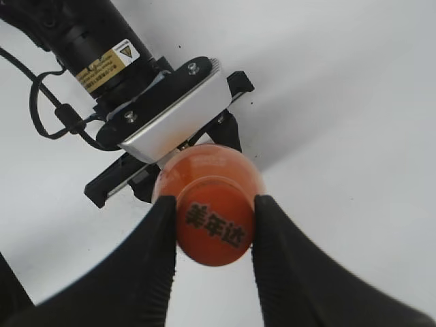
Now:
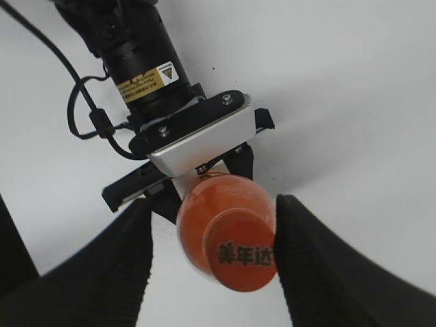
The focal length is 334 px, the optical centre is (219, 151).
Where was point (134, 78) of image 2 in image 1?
[91, 65]
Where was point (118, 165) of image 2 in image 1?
[100, 159]
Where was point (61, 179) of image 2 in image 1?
[44, 184]
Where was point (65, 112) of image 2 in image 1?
[29, 114]
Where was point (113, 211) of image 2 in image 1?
[99, 207]
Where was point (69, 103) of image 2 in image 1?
[31, 104]
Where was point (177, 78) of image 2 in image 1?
[138, 55]
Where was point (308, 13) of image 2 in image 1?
out of view
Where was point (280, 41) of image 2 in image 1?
out of view
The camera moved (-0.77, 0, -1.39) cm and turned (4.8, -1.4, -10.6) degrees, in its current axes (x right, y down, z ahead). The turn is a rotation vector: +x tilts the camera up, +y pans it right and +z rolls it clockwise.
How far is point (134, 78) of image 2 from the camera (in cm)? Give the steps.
In image 1: (91, 65)
Lens distortion: small
With the camera's turn undone = (91, 65) rotated by (-4.8, 1.4, 10.6) degrees = (118, 74)
Shift in x = 118 - 134 = -16 px
Pixels from centre = 118 - 219 = -101 px
Depth = (focal length * move right - pixels from centre * move ahead) / shift = (334 * (-0.77) - (-101) * (-1.39)) / (-16) = (-257.18 - 140.39) / (-16) = -397.57 / (-16) = 24.8 cm
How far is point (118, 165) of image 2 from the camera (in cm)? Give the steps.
In image 1: (100, 159)
Lens distortion: small
With the camera's turn undone = (100, 159) rotated by (-4.8, 1.4, 10.6) degrees = (107, 166)
Shift in x = 107 - 118 = -11 px
Pixels from centre = 107 - 219 = -112 px
Depth = (focal length * move right - pixels from centre * move ahead) / shift = (334 * (-0.77) - (-112) * (-1.39)) / (-11) = (-257.18 - 155.68) / (-11) = -412.86 / (-11) = 37.5 cm
